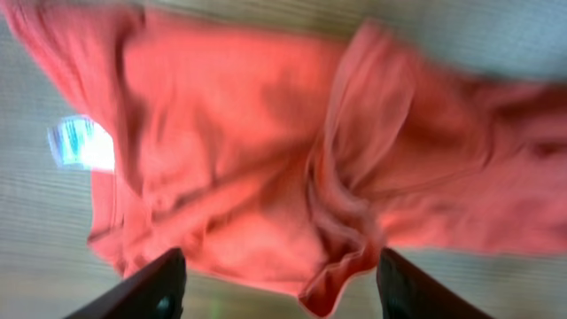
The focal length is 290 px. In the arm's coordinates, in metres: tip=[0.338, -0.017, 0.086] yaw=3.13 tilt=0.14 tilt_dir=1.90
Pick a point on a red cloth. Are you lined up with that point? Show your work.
Red cloth: pixel (314, 149)
Going straight down, the gripper lands at: (276, 138)
Gap right in the picture: about 0.022 m
Gap up in the picture: about -0.007 m
Picture right, in the arm's axes = (cos(yaw), sin(yaw)) = (cos(3.13), sin(3.13)) = (-1.000, 0.012)
Picture up, in the arm's axes = (-sin(yaw), cos(yaw)) = (-0.012, -1.000)
Move = gap right * picture right + gap up * picture up = 0.022 * (-1.000, 0.012) + (-0.007) * (-0.012, -1.000) = (-0.022, 0.007) m
Target = tip + move = (0.338, -0.017) + (-0.022, 0.007) = (0.316, -0.010) m
Length of the move = sqrt((-0.022)^2 + 0.007^2) = 0.023 m
Lined up (within 0.02 m)? 0.023 >= 0.02, so no
